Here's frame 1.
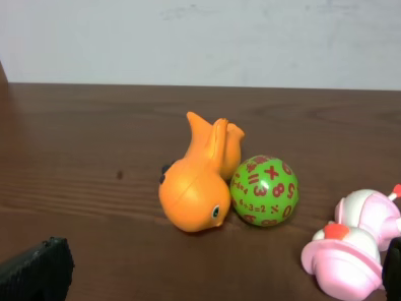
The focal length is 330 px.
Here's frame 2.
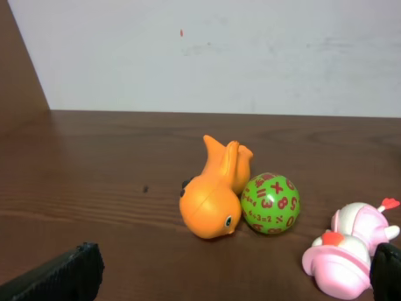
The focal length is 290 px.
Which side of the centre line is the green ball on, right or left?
Right.
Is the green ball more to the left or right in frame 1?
Right.
